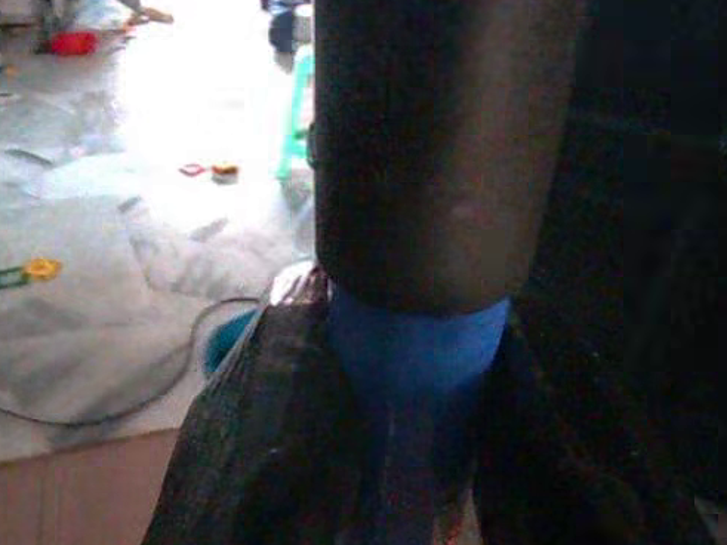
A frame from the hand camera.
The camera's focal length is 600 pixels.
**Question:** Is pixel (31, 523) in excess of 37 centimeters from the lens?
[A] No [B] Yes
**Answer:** B

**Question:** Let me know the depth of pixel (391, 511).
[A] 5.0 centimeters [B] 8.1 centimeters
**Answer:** B

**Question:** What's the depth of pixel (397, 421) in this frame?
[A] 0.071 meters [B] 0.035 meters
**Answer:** A

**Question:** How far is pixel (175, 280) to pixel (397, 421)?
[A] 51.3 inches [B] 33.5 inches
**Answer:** A

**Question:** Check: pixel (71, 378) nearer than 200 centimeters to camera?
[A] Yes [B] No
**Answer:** A

